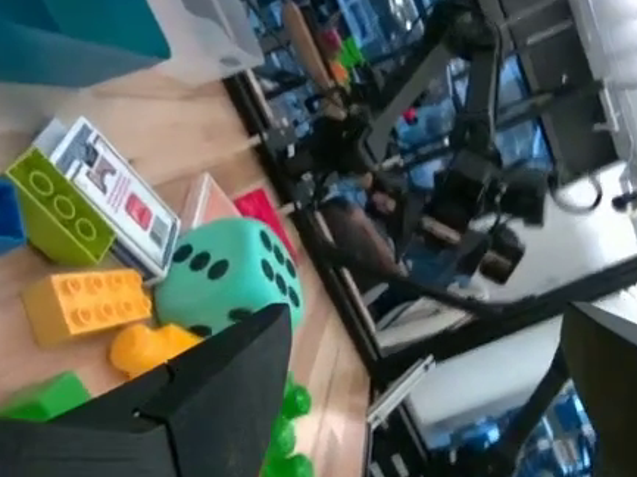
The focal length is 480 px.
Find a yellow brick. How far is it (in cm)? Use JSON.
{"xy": [80, 302], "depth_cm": 24.4}
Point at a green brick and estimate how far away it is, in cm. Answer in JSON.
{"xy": [69, 230], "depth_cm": 25.8}
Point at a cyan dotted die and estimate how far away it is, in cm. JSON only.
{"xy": [233, 271], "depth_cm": 31.7}
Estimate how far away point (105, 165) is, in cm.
31.0
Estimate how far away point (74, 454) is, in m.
0.04
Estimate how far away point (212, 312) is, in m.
0.32
